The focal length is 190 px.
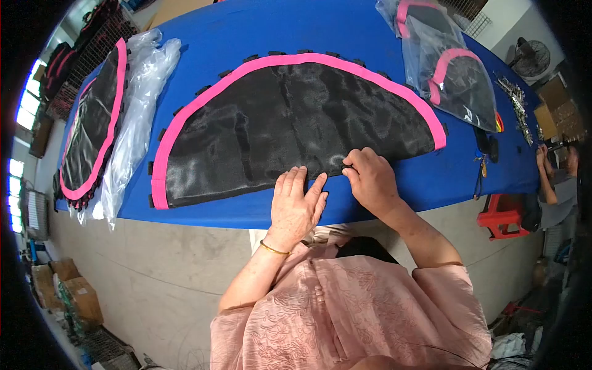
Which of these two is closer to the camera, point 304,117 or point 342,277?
point 342,277

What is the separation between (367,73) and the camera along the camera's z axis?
43.1 centimetres

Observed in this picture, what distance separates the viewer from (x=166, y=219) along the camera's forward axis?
0.375m

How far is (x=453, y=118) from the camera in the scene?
420 mm

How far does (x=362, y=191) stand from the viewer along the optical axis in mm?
327

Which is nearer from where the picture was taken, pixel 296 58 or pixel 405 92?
pixel 405 92

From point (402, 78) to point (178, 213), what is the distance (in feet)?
2.348

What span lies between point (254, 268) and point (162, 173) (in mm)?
292

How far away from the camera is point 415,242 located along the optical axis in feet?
1.005

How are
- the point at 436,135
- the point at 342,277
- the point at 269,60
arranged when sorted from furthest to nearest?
the point at 269,60 → the point at 436,135 → the point at 342,277

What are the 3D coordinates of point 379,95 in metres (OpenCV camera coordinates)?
(0.192, -0.220, 0.411)

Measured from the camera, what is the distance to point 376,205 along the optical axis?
0.317 metres

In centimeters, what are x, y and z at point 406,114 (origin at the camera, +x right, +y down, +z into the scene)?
(25.6, -17.1, 39.8)

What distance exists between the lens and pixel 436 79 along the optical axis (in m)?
0.394

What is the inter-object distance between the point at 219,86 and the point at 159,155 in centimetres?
23.8

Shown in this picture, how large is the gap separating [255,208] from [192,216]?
0.158 m

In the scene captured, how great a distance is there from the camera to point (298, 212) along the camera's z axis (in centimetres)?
34.6

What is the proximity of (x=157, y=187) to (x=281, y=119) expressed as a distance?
13.09 inches

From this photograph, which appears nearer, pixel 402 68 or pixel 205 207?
pixel 205 207

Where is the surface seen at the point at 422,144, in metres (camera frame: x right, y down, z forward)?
(0.299, -0.098, 0.402)

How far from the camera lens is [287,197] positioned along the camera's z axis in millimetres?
356

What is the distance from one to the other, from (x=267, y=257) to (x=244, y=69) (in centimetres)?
48.0

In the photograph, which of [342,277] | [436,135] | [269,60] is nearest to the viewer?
[342,277]
